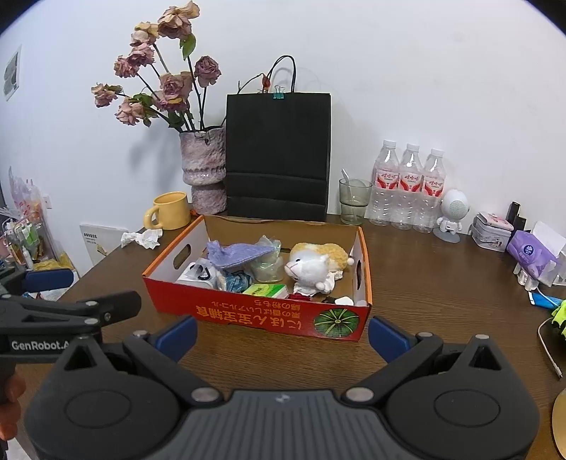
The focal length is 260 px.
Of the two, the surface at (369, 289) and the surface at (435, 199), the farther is the surface at (435, 199).
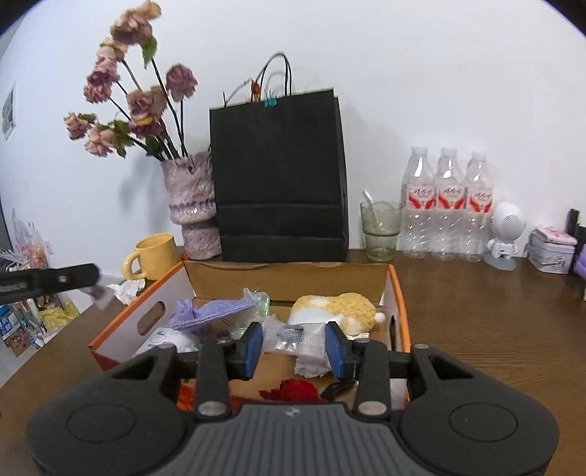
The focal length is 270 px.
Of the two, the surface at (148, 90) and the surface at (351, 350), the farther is the surface at (148, 90).
